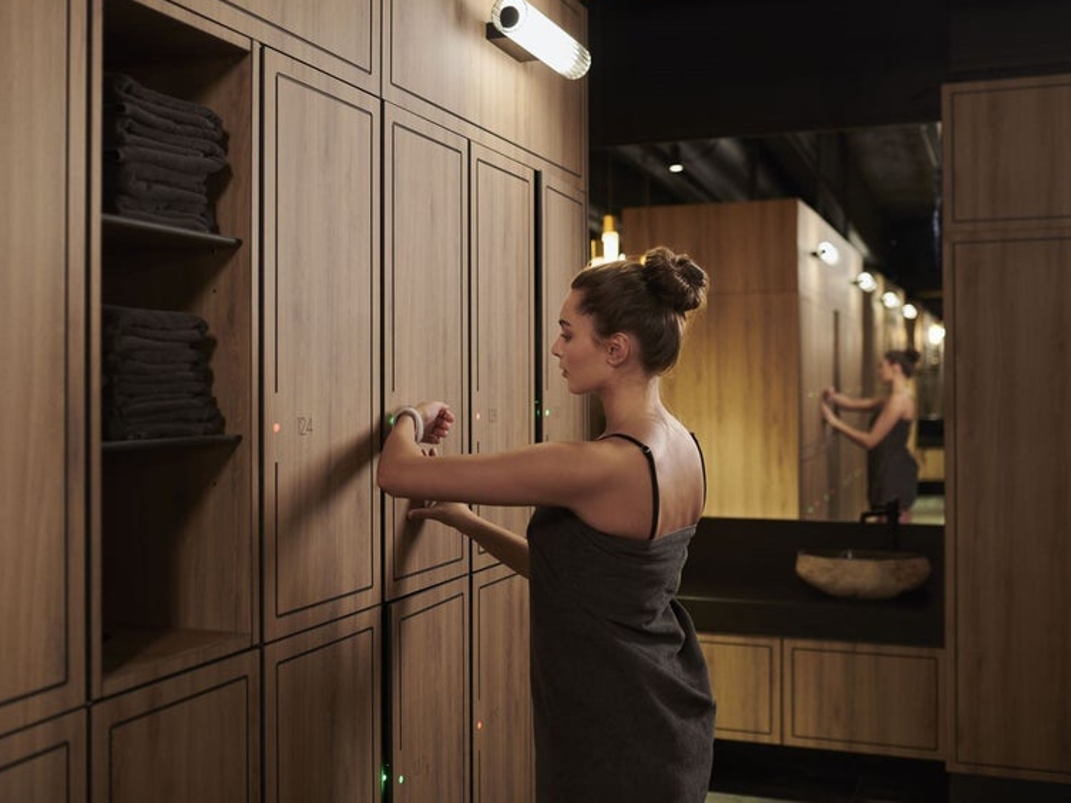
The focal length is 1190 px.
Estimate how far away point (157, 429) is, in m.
2.197
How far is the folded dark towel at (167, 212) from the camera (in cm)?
222.3
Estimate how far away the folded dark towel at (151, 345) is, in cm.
212.5
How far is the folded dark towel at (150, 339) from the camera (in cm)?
222.5
